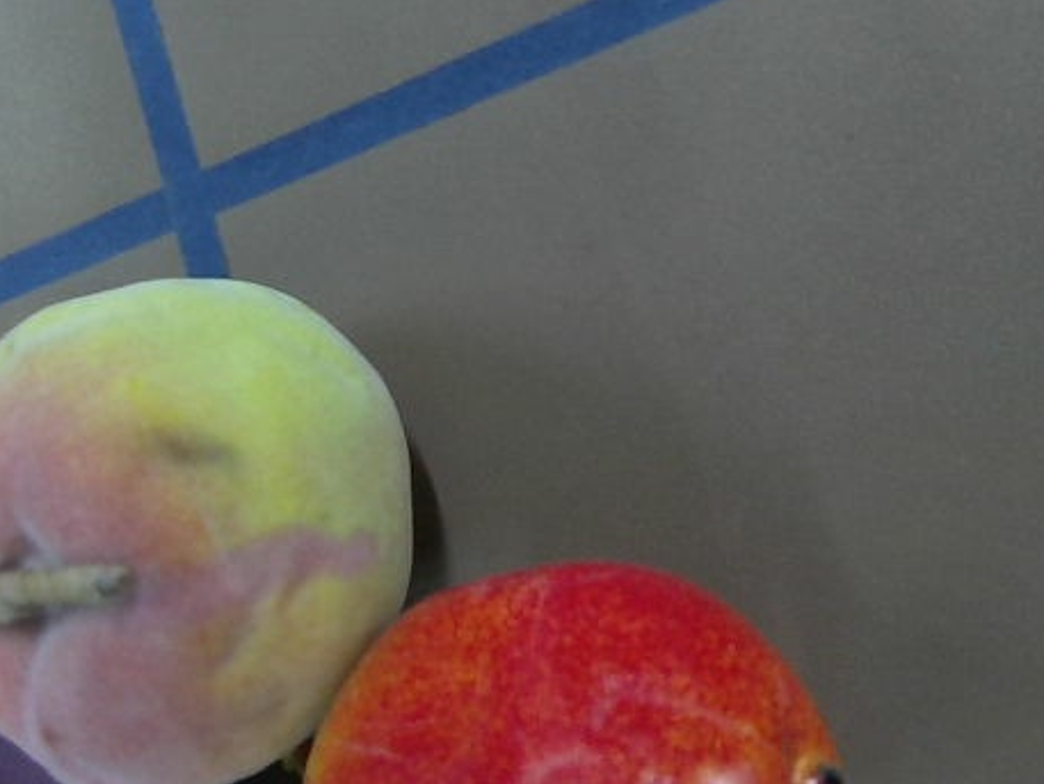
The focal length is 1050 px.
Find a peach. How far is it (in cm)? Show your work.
Position in the image: (170, 524)
Edge pixels: (90, 294), (258, 768)
Size in pixels = sqrt((258 - 90)^2 + (768 - 294)^2) = 503 px
Actual size: about 7.7 cm
Depth = focal length * actual size / size in pixels = 1050 * 7.7 / 503 = 16.1 cm
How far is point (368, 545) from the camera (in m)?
0.165
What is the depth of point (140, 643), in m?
0.149
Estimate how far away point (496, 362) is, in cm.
20.2
